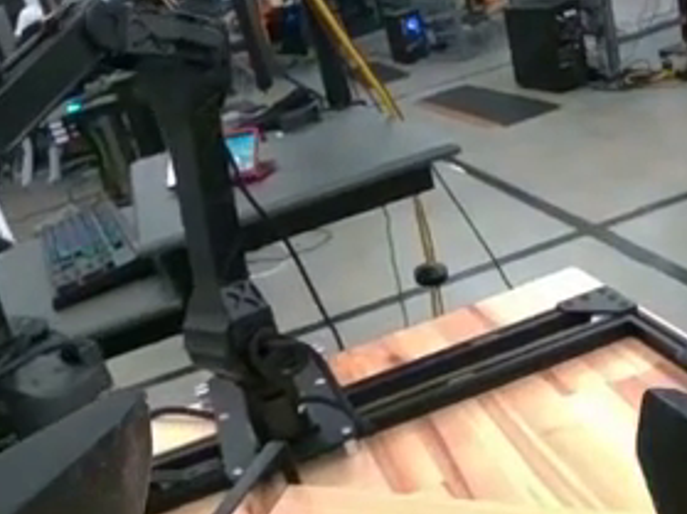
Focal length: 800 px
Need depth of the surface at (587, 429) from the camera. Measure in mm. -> It's 698 mm away.
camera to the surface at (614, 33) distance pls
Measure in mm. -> 4888 mm.
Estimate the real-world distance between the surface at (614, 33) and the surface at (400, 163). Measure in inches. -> 168.1 in or so.
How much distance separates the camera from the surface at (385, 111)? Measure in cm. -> It's 136.9 cm away.
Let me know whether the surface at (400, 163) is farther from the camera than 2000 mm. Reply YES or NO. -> NO.
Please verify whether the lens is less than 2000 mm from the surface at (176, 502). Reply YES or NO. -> YES.
